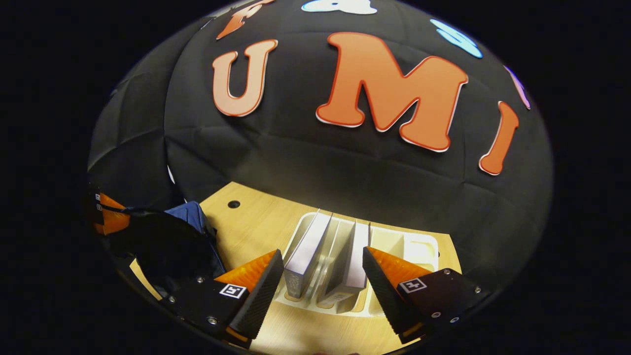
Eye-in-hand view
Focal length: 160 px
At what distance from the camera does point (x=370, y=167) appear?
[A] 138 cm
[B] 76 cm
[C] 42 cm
C
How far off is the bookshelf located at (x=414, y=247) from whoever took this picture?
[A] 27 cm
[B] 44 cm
A
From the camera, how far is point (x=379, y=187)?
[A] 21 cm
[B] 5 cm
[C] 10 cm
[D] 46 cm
D
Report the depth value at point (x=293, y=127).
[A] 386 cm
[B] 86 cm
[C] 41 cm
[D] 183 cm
C
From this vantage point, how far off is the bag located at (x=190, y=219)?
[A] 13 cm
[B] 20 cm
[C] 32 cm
C
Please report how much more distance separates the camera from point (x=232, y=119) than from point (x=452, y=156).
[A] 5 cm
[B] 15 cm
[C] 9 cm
B
